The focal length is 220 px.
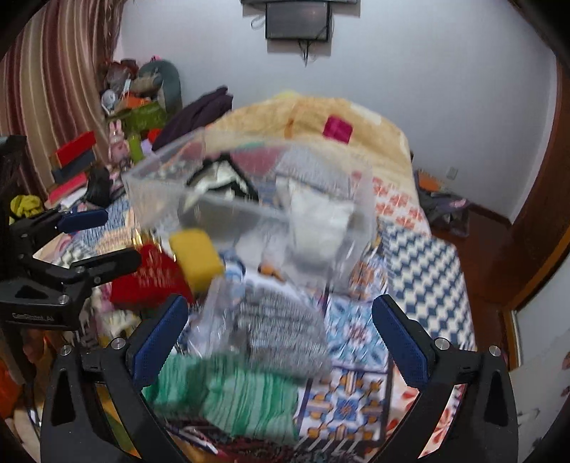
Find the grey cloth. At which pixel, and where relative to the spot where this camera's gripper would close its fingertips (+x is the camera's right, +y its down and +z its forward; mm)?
[281,331], offset (1, 22, -2)

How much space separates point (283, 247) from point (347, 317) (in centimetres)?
8.6

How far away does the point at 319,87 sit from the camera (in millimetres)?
1187

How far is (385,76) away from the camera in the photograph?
0.984 meters

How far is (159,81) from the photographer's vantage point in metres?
1.204

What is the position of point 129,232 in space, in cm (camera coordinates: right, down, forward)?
(-19.3, -0.5, 24.0)

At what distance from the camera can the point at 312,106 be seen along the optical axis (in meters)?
0.618

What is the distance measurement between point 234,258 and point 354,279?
0.408ft

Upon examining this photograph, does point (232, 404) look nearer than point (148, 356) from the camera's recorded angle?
No

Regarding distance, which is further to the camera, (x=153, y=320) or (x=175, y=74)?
(x=175, y=74)

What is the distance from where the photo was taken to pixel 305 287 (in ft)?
0.663

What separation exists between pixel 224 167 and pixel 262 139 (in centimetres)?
6.6

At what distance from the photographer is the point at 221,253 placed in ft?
0.747

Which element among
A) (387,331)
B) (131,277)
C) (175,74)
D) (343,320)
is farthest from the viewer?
(175,74)

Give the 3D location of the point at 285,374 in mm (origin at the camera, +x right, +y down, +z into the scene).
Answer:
(5, 91, 124)

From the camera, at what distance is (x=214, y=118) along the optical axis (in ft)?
2.523

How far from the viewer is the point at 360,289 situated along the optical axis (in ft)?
0.674

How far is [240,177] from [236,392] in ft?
0.814
